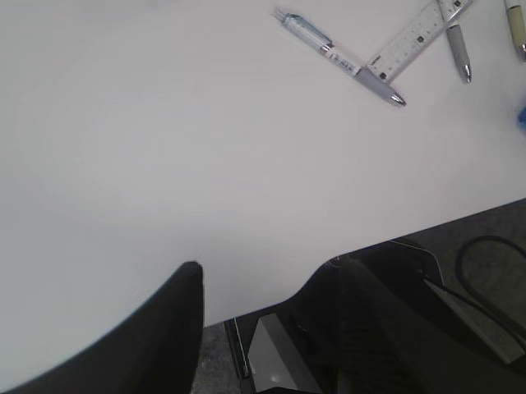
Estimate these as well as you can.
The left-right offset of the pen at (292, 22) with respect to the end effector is 0.022 metres right.
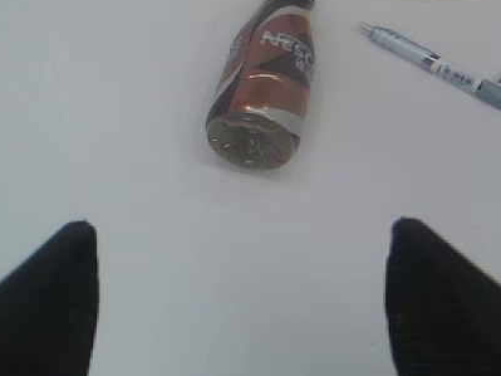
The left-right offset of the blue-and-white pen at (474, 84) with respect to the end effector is 0.162 metres right.
